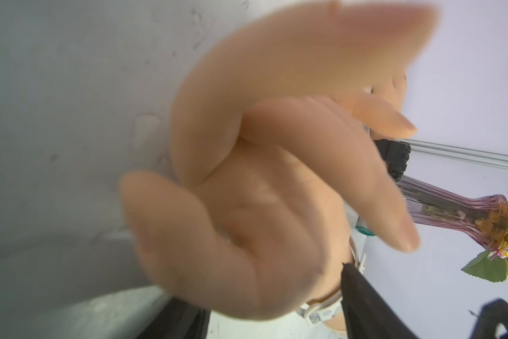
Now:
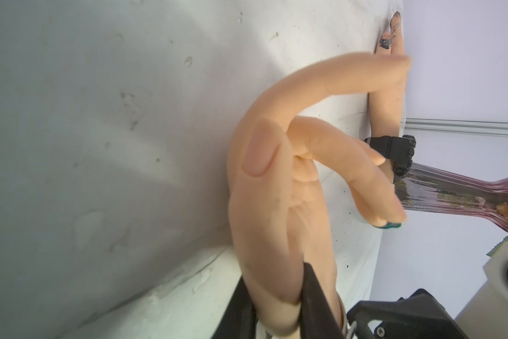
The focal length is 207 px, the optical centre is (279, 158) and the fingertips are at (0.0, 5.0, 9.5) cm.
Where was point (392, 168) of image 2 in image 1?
[387, 171]
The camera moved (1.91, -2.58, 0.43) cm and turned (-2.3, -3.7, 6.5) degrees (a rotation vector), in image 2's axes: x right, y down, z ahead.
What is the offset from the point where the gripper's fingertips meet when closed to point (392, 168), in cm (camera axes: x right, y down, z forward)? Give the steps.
Match in image 1: (387, 171)
Lens distortion: small
Corrected for the turn = (387, 171) rotated by (2.3, 3.7, -6.5) degrees = (405, 149)
Parallax in y = 149 - 168 = -19 px
Pixels from centre = 149 - 158 = -9 px
Depth = (focal length * move down - pixels from centre * move ahead) / parallax = (207 * (-2.58) - (-9) * 0.43) / (-19) = (-534.06 - (-3.87)) / (-19) = -530.19 / (-19) = 27.9 cm
Right of the camera = (x - centre x) * depth / focal length = (392 - 279) * 27.9 / 207 = 15.2 cm
Down from the camera = (y - centre y) * depth / focal length = (168 - 158) * 27.9 / 207 = 1.3 cm
From the fingertips = (right, down, depth) - fingertips = (15.2, 1.3, 27.9) - (0.0, 5.0, 9.5) = (15.2, -3.7, 18.4) cm
Between the fingers? no
